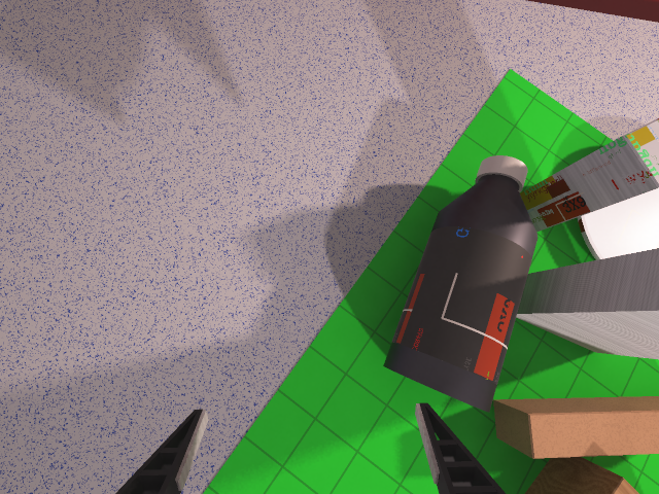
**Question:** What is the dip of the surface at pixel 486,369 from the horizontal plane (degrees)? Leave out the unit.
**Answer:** 22

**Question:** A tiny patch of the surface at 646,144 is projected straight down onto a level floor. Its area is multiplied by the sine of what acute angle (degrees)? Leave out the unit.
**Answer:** 90

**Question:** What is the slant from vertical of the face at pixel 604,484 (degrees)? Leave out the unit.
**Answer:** 0

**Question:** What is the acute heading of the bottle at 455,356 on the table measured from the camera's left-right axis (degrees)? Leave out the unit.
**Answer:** 67

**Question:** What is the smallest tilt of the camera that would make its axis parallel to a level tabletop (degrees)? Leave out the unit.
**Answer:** 77

